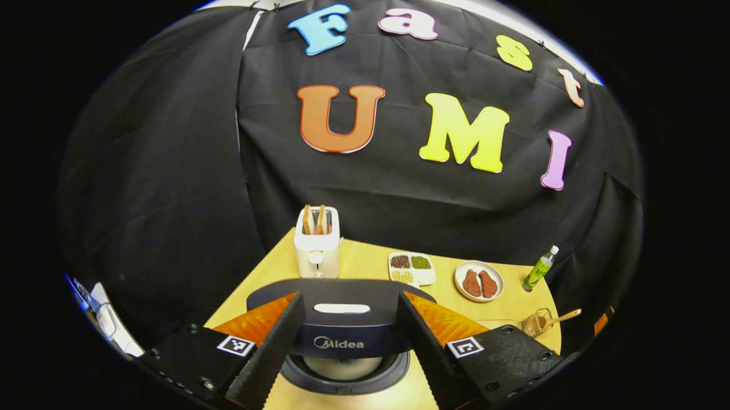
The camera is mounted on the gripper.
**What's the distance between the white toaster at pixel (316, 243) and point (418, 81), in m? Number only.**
0.675

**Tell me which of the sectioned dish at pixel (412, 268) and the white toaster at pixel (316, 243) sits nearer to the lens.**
white toaster

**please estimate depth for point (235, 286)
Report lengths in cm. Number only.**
76.4

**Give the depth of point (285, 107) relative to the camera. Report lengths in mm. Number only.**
628

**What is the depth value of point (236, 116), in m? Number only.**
0.613

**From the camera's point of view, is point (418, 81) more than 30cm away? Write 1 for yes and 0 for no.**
1

